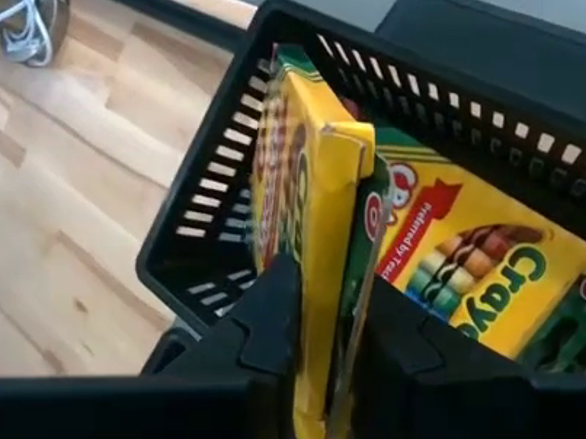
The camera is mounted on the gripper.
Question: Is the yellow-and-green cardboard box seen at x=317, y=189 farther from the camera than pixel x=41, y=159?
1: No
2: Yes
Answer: 1

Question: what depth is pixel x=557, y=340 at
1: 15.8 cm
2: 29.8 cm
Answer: 1

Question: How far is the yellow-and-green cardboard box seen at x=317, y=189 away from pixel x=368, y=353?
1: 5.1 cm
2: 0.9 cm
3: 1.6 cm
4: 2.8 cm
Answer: 4

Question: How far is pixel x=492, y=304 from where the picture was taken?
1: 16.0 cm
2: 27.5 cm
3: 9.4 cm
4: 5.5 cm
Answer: 1

